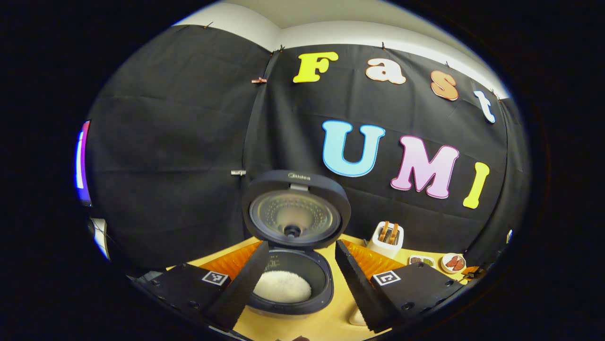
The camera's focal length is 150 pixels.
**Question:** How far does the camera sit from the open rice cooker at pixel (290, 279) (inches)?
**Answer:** 13.7 in

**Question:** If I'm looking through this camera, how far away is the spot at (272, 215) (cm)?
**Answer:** 33.7 cm

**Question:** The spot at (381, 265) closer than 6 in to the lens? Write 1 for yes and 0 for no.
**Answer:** 1

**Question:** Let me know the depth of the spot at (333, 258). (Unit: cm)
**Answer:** 52.9 cm

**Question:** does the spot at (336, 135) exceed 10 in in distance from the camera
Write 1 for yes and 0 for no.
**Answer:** 1

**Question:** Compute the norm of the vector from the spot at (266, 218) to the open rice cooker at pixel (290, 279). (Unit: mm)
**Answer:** 243 mm

